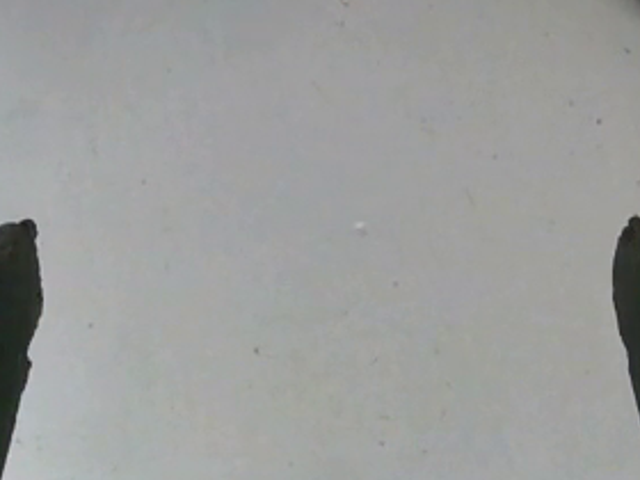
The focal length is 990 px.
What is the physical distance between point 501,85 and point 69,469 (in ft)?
0.442

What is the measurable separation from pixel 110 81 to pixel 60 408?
69 mm

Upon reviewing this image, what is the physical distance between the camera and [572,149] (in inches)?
9.95

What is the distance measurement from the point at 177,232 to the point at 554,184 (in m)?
0.098

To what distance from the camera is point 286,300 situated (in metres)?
0.225

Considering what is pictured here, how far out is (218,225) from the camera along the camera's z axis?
21.9 cm

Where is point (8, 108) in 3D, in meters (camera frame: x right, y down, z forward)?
(-0.065, -0.028, 0.203)

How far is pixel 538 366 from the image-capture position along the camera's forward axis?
9.77 inches

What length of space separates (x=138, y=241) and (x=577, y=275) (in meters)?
0.112

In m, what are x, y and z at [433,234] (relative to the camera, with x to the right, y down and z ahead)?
(0.027, -0.002, 0.238)

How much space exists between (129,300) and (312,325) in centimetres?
4.2

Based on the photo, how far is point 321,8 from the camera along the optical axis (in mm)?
228

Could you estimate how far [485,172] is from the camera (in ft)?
0.799

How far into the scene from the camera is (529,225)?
24.8cm

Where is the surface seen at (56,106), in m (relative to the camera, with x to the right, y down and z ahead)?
(-0.056, -0.028, 0.206)

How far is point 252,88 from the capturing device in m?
0.222

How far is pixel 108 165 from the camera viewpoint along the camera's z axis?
21.0 cm

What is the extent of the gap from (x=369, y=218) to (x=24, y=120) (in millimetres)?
81
